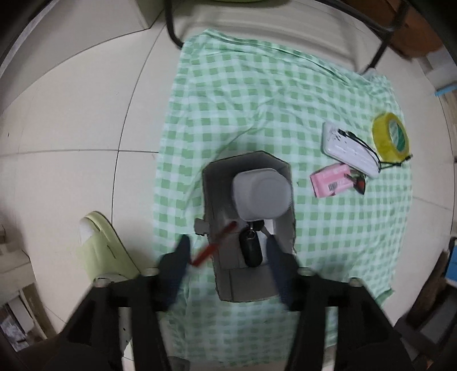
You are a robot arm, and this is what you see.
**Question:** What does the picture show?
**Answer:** Seen from above, a grey bin holding a few items sits on a green and white checked cloth, with some small objects to its right and dark gripper fingers at the bottom.

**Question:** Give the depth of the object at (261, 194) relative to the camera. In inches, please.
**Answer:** about 6 inches

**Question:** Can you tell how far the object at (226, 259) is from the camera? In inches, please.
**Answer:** about 11 inches

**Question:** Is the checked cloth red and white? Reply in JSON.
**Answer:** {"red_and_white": false, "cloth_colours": ["green", "white"]}

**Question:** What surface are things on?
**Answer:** They are on a green and white checked cloth spread over a pale tiled floor.

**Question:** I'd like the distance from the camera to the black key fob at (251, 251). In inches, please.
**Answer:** about 11 inches

